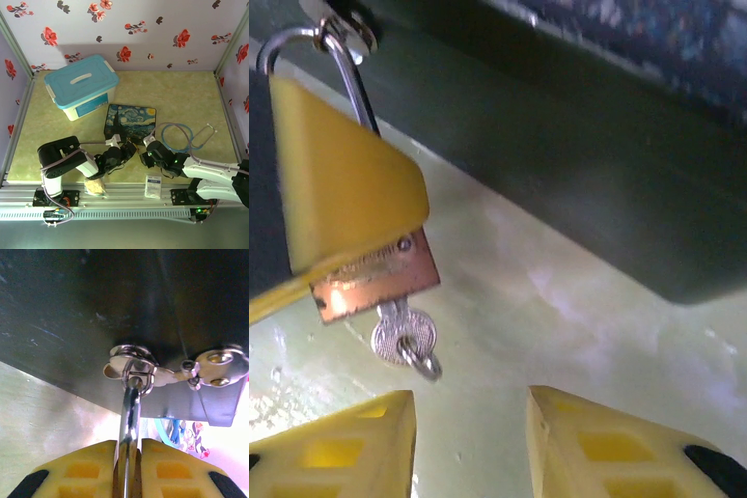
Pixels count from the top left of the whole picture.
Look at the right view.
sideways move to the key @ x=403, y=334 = left: 1.6 cm
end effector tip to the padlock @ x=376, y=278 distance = 3.7 cm
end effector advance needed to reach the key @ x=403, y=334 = 1.3 cm
